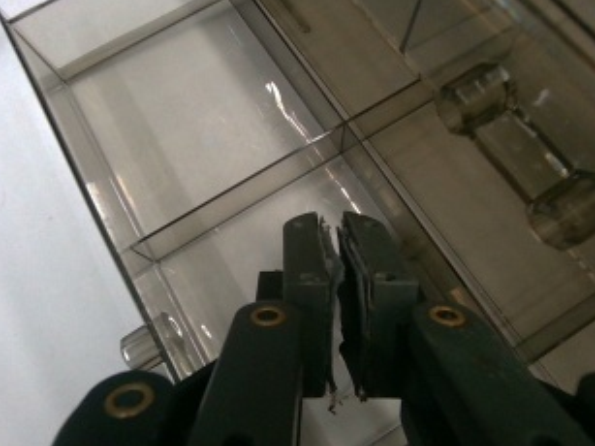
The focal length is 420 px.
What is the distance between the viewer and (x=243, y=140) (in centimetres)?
13.3

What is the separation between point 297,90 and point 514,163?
0.273 feet

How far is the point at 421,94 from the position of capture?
0.124m

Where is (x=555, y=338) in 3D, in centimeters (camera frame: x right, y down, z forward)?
(6.9, 3.1, 11.3)

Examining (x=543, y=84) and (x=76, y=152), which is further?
(x=76, y=152)

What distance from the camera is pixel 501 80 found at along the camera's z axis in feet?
0.234

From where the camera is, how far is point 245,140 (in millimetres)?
133

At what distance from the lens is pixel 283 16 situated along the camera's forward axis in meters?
0.147

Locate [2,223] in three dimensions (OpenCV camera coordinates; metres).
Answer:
(-0.090, 0.000, 0.127)

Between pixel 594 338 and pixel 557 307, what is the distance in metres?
0.012

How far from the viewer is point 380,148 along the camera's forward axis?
0.426ft

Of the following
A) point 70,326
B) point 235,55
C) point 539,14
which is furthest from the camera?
point 235,55

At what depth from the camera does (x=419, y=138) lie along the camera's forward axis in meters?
0.131

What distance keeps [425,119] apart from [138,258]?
97mm

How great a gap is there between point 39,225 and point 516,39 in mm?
131

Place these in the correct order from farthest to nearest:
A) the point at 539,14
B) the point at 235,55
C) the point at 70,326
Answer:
the point at 235,55, the point at 70,326, the point at 539,14

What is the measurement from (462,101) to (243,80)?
3.37 inches

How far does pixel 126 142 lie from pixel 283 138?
5.0cm

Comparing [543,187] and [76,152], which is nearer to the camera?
[543,187]

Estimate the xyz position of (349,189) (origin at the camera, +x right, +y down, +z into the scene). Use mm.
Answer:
(16, -10, 127)

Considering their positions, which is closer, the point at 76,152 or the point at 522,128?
the point at 522,128

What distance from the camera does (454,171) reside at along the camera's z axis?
0.128 metres

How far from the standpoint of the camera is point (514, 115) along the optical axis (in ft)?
0.239
